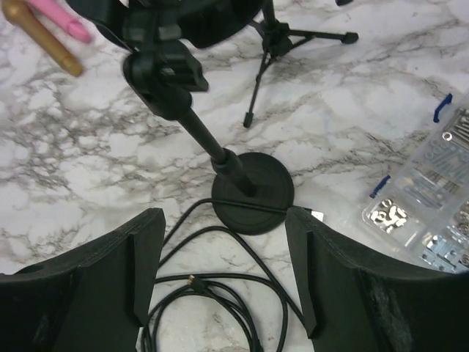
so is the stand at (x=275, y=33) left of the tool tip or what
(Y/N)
N

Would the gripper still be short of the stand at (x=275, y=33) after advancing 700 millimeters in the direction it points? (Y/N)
N

